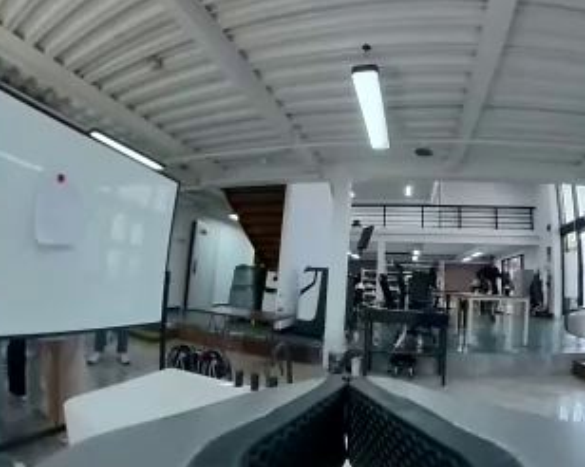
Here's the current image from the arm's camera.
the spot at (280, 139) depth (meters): 3.698
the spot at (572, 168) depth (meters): 2.759
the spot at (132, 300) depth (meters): 1.500
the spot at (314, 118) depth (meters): 3.075
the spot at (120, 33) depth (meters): 1.982
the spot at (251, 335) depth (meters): 4.221
